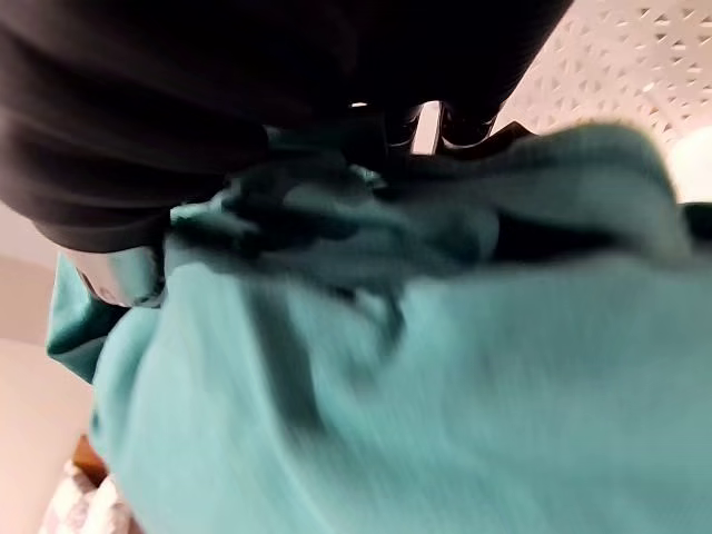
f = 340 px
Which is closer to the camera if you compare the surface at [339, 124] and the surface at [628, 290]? surface at [628, 290]
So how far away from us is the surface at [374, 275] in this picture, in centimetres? 6.3
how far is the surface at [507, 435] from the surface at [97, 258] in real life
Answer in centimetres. 9.0
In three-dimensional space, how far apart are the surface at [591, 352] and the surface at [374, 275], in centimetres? 3.9
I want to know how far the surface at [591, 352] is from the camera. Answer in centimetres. 5.7
